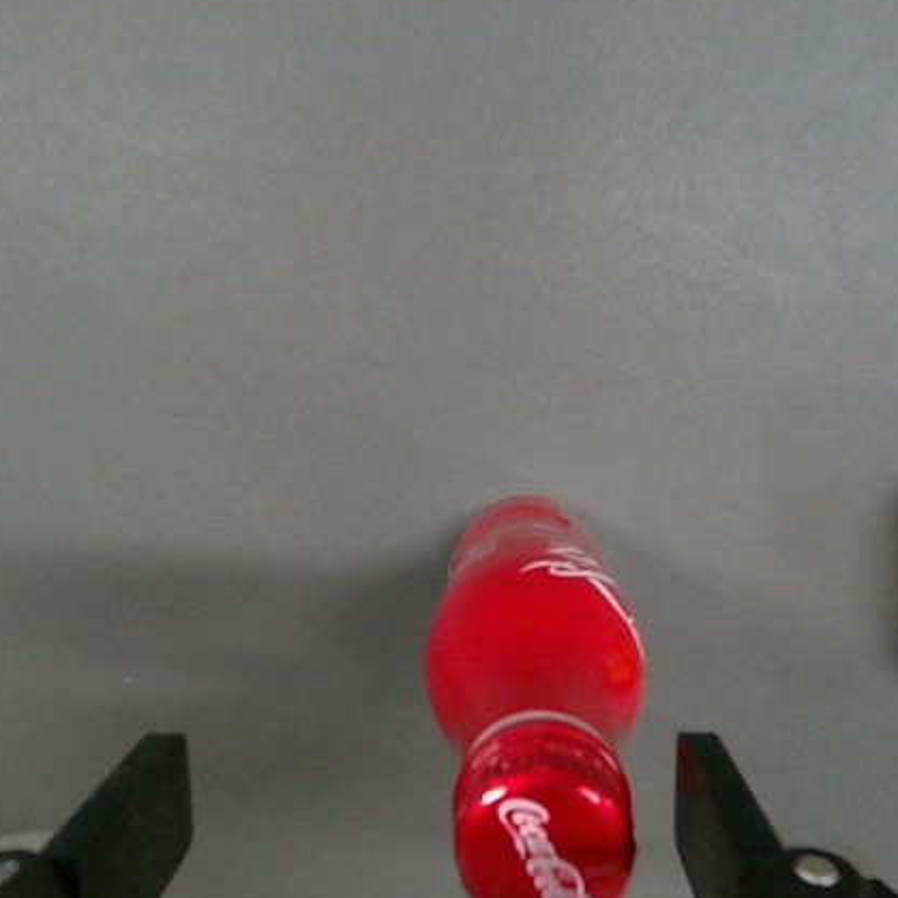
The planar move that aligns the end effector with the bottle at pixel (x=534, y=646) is 2 centimeters to the right and 2 centimeters up.
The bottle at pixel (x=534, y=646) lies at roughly 16 centimeters from the camera.
